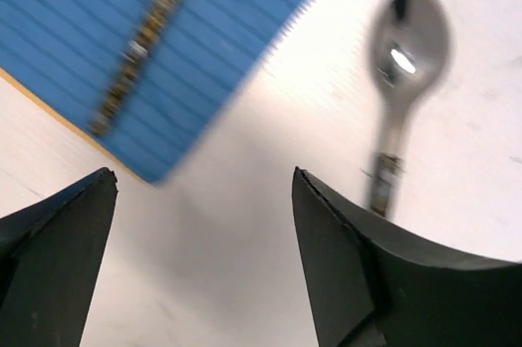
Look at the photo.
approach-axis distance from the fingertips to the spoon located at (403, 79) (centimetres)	8.8
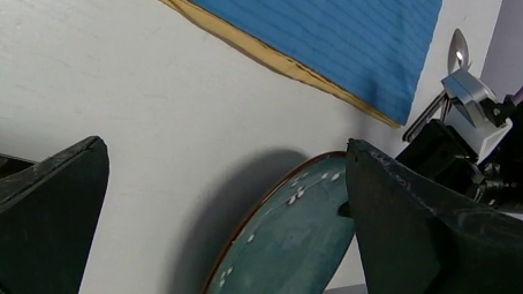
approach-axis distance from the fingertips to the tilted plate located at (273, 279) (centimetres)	5.0
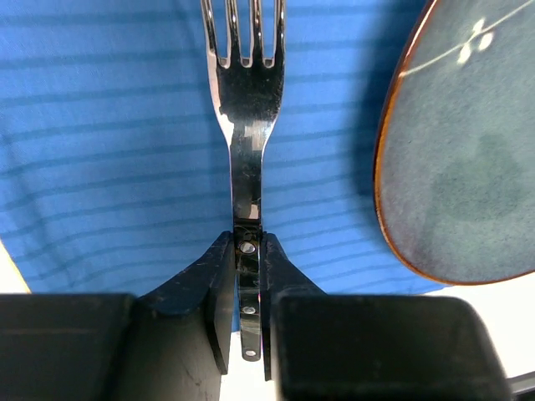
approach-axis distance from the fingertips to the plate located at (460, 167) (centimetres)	3.9
